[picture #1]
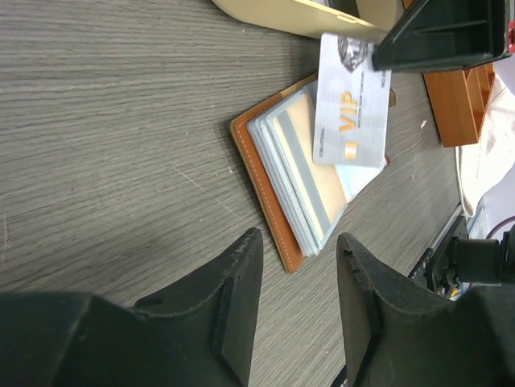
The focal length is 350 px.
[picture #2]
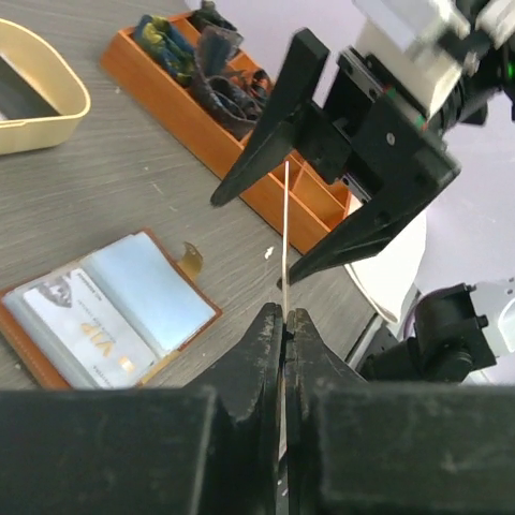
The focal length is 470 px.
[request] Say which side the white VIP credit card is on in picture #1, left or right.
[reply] right
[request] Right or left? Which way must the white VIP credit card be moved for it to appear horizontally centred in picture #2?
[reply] right
